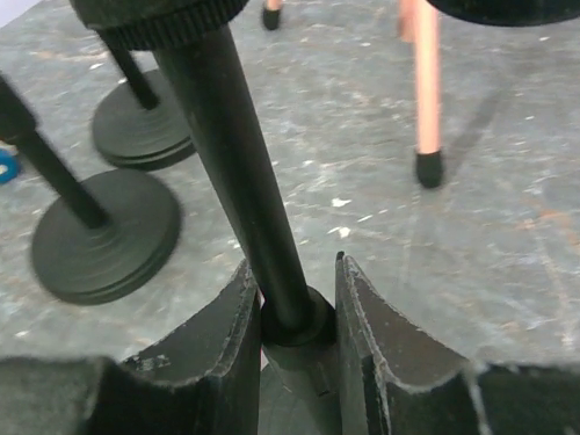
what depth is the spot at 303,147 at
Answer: I'd say 383 millimetres.
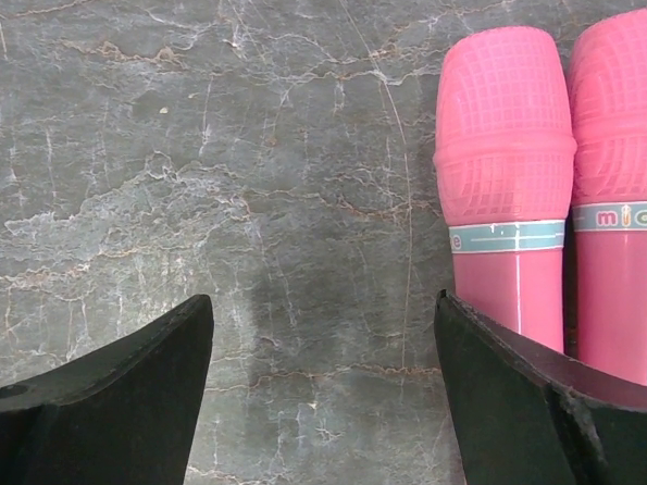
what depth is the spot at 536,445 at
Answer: I'd say 77 millimetres.
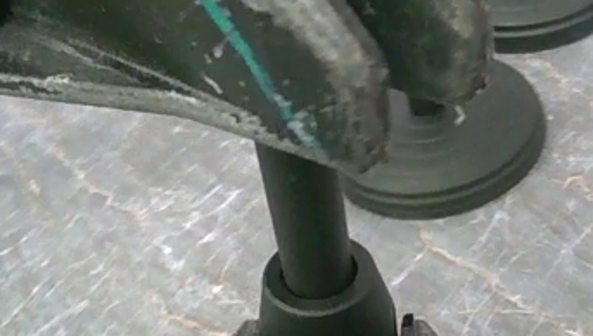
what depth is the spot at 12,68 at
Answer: I'd say 107 millimetres.
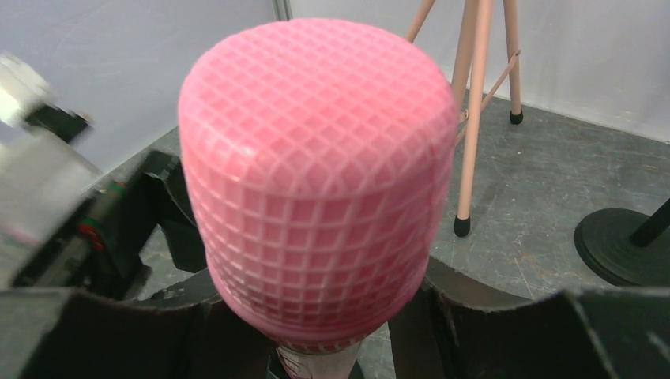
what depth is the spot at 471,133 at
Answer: I'd say 369 millimetres.
